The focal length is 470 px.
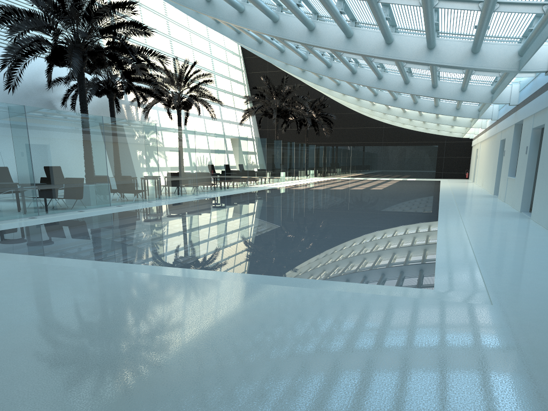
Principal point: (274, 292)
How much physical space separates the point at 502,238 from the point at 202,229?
5.94 metres

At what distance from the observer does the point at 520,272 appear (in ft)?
19.8

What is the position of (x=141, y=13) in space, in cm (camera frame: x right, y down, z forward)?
(-796, -1667, 2791)

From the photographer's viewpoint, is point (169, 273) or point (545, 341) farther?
point (169, 273)

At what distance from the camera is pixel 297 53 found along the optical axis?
638 inches

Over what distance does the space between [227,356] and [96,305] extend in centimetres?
187

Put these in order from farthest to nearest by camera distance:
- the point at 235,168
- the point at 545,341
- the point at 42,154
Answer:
1. the point at 235,168
2. the point at 42,154
3. the point at 545,341

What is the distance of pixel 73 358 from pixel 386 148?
39.5m

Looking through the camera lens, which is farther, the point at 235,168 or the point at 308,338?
the point at 235,168

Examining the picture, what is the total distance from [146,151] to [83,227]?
6725 millimetres

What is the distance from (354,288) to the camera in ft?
17.5

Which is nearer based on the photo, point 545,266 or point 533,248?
point 545,266

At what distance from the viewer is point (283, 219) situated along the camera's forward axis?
11.9 m

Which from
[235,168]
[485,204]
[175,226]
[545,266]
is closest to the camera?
[545,266]

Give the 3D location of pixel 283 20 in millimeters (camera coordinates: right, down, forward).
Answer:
(230, -6687, 11482)

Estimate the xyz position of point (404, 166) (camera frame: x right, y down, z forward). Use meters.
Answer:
(10.96, -10.52, 39.09)

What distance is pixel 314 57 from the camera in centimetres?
1716

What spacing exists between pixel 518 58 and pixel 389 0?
3866 mm

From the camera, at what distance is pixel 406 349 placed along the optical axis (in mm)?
3525

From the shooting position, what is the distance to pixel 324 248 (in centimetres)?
787

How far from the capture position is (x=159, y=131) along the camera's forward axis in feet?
54.6

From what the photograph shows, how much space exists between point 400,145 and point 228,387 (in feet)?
134

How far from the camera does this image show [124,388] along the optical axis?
2.91m
